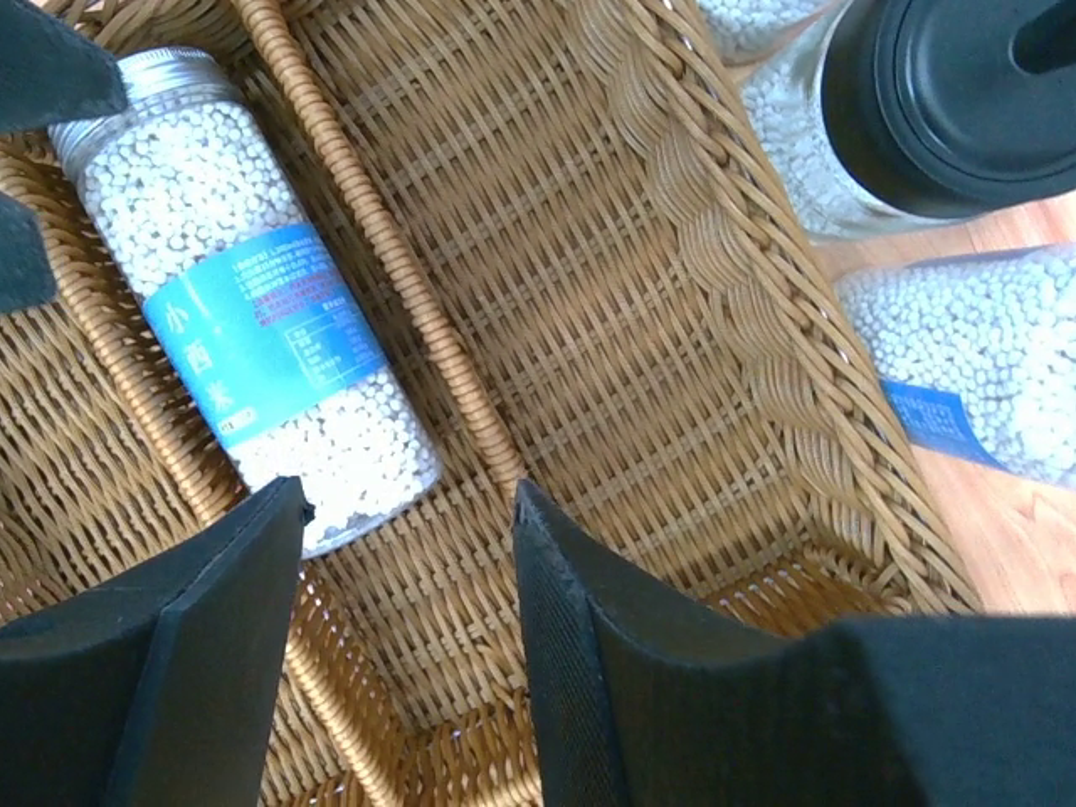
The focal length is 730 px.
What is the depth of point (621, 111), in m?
0.24
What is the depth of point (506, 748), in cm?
24.8
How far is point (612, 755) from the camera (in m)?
0.06
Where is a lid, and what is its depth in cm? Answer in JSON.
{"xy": [969, 135], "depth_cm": 15.0}
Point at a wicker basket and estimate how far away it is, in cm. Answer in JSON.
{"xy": [533, 175], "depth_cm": 25.4}
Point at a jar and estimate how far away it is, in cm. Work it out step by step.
Location: (207, 231)
Edge pixels: (159, 343), (325, 250)
Size in pixels = sqrt((325 - 159)**2 + (343 - 250)**2) = 190 px
Real size ~ 5.5 cm
Depth = focal length * real size / size in pixels = 730 * 5.5 / 190 = 21.1 cm
